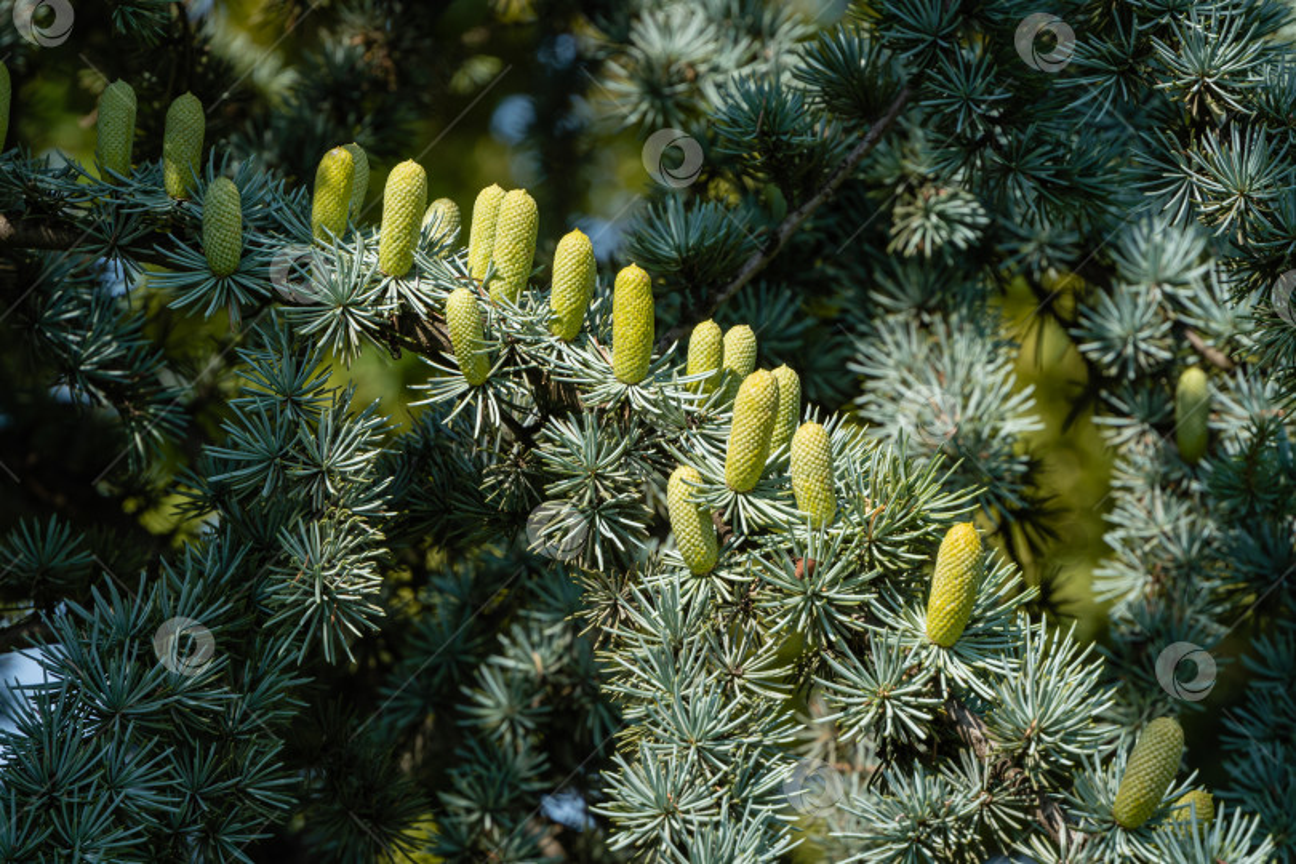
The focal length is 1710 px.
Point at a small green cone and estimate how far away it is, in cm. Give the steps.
Location: (954, 584)
Endpoints: (941, 647), (967, 522)
Size in pixels = √((967 - 941)² + (647 - 522)²) = 128 px
Actual size ≈ 4.1 cm
Depth = focal length · actual size / size in pixels = 1710 · 4.1 / 128 = 54.8 cm
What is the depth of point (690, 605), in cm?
59.4
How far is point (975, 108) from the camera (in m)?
0.706
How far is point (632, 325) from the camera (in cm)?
58.8
